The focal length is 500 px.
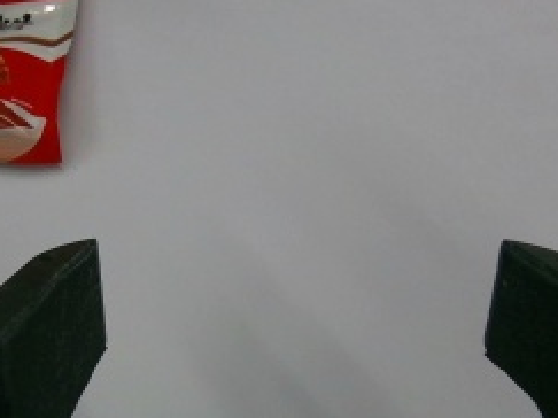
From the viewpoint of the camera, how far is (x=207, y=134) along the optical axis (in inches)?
9.30

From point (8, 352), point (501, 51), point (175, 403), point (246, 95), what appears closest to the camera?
point (8, 352)

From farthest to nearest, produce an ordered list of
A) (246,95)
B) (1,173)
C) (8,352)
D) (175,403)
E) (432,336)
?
(246,95) > (1,173) > (432,336) > (175,403) > (8,352)

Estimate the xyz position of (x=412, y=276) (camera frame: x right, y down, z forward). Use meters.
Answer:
(0.053, 0.027, 0.203)

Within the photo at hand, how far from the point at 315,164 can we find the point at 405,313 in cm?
7.9

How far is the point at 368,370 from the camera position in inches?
7.01

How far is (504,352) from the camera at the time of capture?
9.4 centimetres

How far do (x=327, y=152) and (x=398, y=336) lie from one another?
0.303 ft

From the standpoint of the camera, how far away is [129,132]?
23.2 centimetres

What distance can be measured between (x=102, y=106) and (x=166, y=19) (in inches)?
3.03

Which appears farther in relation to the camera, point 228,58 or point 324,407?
point 228,58

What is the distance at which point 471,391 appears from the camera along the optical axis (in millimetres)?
178

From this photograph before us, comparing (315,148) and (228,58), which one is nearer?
(315,148)

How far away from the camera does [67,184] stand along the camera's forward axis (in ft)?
0.69

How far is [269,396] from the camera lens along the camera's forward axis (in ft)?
0.55

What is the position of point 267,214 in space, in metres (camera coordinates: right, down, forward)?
(-0.005, 0.003, 0.213)

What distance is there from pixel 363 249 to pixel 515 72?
0.510 feet

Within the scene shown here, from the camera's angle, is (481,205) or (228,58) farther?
(228,58)

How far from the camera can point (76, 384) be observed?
82 mm

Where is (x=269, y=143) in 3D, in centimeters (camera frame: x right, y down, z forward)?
(-0.5, -3.1, 23.7)

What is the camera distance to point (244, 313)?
7.28 inches

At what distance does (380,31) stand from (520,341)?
0.24 meters

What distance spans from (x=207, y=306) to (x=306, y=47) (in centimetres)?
16.5
